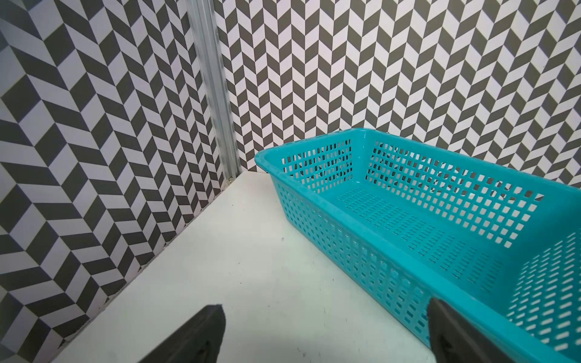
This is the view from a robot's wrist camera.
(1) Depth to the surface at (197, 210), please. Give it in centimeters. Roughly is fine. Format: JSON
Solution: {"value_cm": 46}
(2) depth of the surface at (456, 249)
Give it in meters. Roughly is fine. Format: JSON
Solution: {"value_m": 0.31}
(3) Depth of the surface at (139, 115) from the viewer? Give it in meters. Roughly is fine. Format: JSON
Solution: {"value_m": 0.31}
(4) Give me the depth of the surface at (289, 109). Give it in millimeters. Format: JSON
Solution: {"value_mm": 463}
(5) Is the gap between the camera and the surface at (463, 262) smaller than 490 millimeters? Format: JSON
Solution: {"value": true}
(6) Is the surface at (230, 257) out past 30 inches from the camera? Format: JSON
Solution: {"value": false}
